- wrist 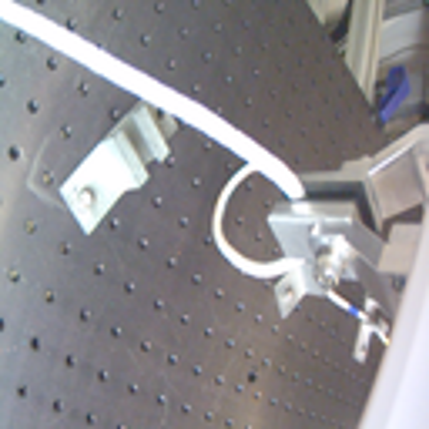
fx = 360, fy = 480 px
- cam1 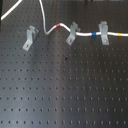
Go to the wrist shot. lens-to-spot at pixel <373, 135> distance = 17.3 inches
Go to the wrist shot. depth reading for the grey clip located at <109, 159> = 8.8 inches
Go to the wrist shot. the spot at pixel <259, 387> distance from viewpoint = 12.2 inches
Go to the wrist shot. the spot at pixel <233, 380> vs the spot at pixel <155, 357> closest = the spot at pixel <155, 357>
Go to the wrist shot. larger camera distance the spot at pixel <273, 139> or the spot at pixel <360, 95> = the spot at pixel <360, 95>
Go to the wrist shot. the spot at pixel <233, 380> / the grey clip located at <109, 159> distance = 6.7 inches
